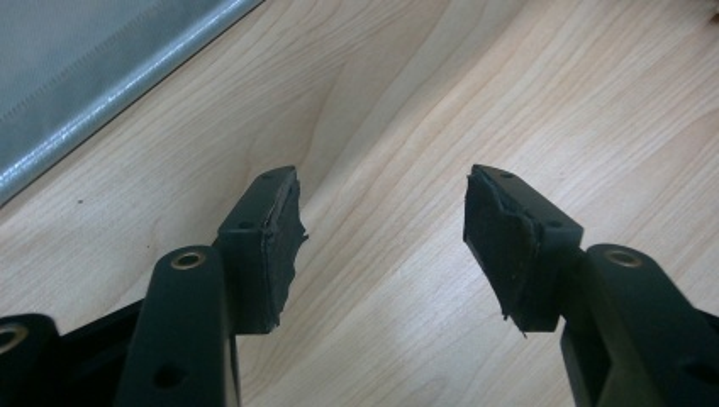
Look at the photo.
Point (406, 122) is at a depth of 0.168m.
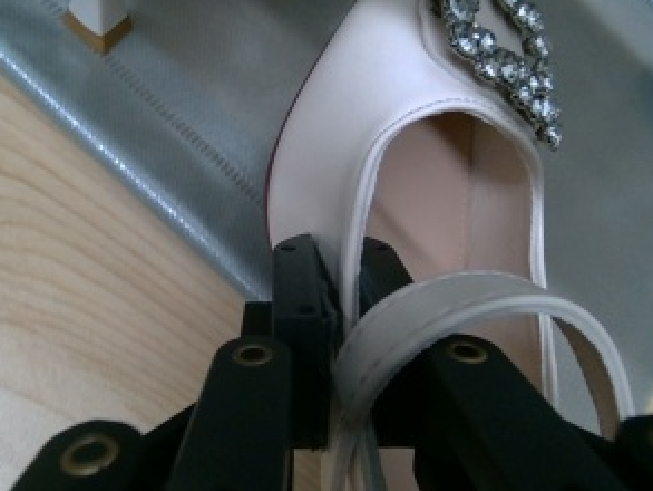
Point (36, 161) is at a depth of 0.140m.
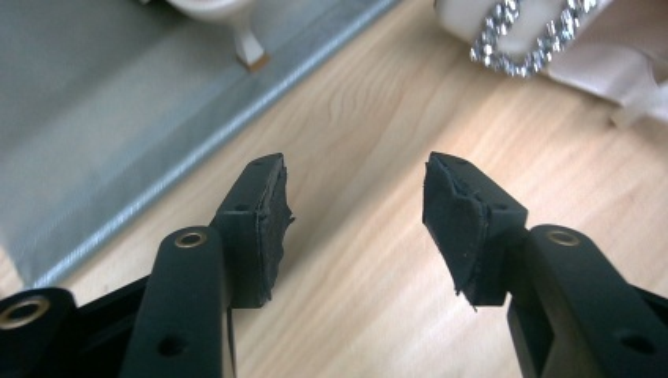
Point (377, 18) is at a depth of 0.227m.
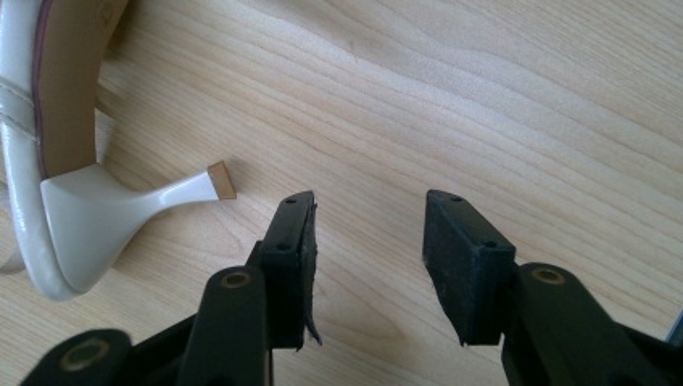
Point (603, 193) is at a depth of 0.153m.
